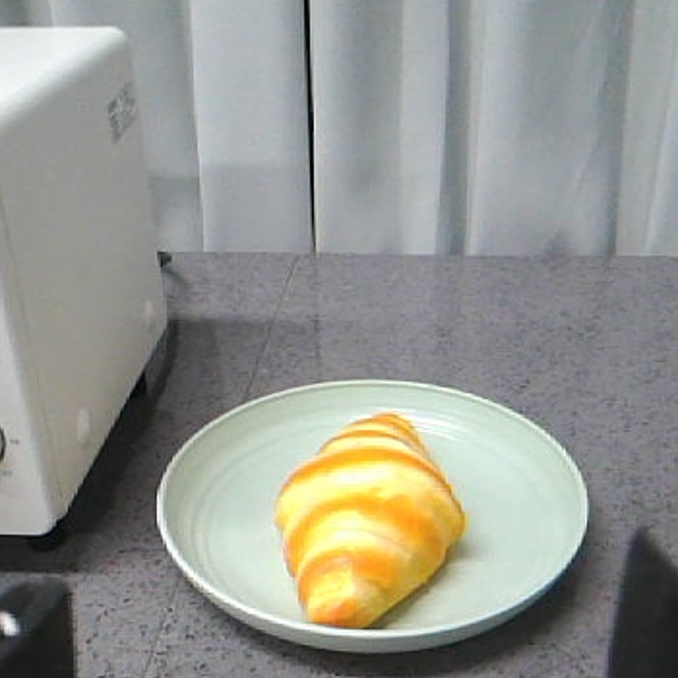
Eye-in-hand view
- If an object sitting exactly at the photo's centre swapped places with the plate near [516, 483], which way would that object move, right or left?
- Right.
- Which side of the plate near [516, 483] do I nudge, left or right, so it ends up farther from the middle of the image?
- Left.
